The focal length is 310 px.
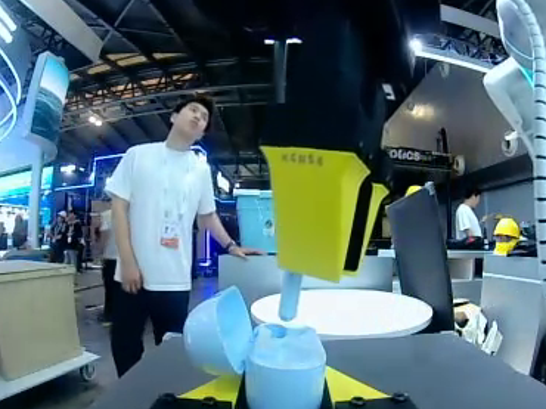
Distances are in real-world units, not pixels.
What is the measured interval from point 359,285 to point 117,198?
4.035 ft

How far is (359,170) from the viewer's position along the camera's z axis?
0.266 feet

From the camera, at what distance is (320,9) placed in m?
0.083

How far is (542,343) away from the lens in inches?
46.84

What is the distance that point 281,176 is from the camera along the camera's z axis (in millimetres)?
84

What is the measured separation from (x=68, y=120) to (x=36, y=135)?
3964 millimetres

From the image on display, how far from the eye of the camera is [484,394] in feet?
1.008

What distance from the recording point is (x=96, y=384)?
148.8cm

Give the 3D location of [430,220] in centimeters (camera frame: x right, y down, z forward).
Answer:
(53.3, 4.1, 96.4)

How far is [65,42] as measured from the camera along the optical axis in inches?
110.69

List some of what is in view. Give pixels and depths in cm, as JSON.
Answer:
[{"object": "pale blue case", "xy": [287, 394], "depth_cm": 8.2}, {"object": "pale blue earbud", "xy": [291, 297], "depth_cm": 10.2}]

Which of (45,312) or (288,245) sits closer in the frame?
(288,245)

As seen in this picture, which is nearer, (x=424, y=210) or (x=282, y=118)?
(x=282, y=118)

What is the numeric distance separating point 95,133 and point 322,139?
7467 mm

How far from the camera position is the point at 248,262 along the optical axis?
144.9 cm

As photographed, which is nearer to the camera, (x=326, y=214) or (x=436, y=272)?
(x=326, y=214)

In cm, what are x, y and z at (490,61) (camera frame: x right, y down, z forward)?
(266.8, -194.3, 291.2)

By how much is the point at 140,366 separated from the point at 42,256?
291.3 cm
